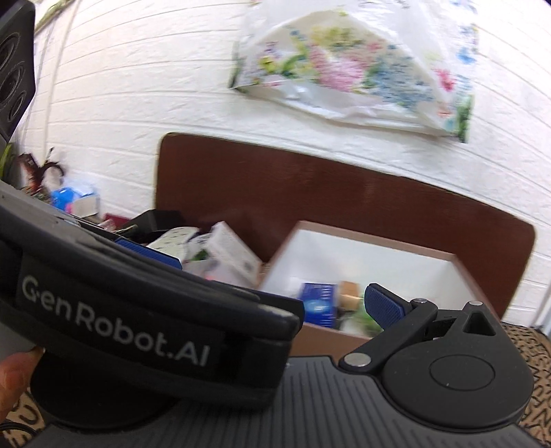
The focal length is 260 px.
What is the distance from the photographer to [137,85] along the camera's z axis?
486 millimetres

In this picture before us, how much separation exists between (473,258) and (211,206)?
0.544 meters

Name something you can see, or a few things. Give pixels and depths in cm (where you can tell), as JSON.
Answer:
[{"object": "floral plastic bag", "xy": [362, 76], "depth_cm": 36.4}, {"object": "black speaker", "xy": [14, 69]}, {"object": "white brick wall", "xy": [138, 86], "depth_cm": 48.6}]

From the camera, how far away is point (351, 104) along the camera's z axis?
0.389 m

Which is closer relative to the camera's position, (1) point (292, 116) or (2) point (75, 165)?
(1) point (292, 116)

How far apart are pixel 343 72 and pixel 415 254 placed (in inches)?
13.55

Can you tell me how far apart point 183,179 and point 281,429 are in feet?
1.747

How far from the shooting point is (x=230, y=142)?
1.526ft

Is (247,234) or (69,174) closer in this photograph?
(247,234)

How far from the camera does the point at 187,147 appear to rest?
488mm

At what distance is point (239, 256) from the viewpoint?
435 millimetres

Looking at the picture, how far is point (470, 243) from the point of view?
1.323 ft

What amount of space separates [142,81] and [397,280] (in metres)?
0.718

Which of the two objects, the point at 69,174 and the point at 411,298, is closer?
the point at 411,298

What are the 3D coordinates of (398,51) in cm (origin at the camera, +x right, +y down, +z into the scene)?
(18.2, -27.3, 30.6)

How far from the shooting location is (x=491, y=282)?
1.336ft

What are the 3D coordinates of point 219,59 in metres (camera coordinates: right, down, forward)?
(-0.131, -0.342, 0.439)

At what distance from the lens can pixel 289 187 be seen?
461 mm
